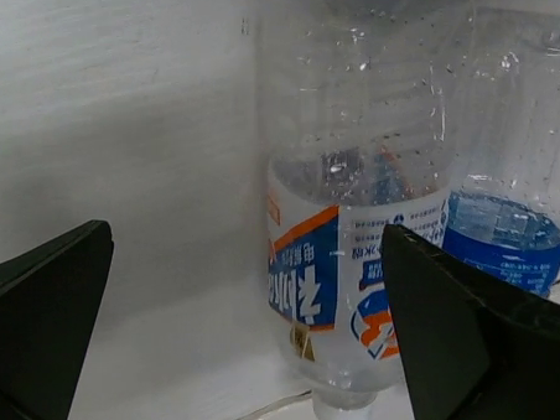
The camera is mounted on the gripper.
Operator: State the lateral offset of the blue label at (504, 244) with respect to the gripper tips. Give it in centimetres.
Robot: right 11.2 cm
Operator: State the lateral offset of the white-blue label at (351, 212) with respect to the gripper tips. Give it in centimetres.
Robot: right 3.7 cm
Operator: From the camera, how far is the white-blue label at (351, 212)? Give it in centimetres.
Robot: roughly 16.9 cm
